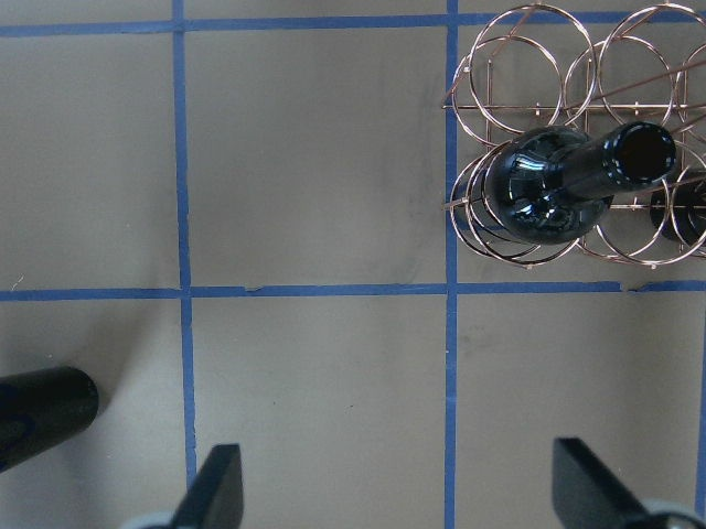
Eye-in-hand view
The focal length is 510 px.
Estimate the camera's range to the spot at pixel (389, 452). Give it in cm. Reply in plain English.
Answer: Estimated at 48.0 cm.
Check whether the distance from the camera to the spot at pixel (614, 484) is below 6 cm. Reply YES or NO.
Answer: NO
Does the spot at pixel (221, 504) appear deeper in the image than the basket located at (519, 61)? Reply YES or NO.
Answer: NO
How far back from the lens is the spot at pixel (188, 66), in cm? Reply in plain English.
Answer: That's 45.3 cm.
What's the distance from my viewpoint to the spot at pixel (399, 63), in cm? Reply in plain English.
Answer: 45.1 cm or so.
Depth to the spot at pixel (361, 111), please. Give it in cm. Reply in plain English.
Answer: Its depth is about 45.5 cm.
